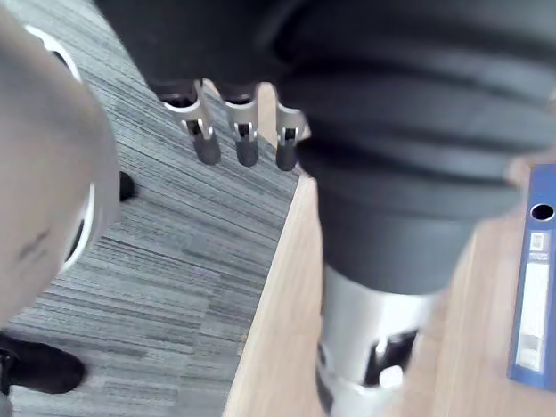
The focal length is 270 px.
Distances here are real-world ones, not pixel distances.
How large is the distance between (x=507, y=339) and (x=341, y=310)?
39.4cm

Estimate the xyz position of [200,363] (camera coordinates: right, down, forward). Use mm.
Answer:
(-161, 325, 565)

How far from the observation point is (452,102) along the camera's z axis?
0.042 metres

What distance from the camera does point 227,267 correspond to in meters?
0.604

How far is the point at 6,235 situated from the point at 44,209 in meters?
0.023

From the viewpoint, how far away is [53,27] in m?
0.482

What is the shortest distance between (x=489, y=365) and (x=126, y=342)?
1.864ft

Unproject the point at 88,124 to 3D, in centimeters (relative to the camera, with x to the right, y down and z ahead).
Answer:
(-12.0, -5.3, 17.6)

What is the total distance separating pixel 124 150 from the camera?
0.524m

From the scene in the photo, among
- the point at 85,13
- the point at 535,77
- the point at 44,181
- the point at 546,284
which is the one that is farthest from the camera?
the point at 85,13

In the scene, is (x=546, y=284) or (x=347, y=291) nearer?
(x=347, y=291)

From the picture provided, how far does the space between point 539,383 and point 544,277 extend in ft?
0.403

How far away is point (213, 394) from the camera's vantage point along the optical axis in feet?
1.877

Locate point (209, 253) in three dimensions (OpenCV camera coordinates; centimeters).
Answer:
(-14.7, 9.7, 58.7)

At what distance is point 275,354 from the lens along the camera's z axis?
0.582 m

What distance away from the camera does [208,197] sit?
0.593 meters

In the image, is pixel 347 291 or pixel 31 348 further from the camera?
pixel 31 348

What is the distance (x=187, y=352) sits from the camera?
1.815ft

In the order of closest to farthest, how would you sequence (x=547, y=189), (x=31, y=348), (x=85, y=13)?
(x=547, y=189)
(x=31, y=348)
(x=85, y=13)

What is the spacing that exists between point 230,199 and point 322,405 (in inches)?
21.85

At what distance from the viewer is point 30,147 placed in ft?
0.419

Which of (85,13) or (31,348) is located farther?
(85,13)

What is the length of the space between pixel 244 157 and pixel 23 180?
0.368 feet
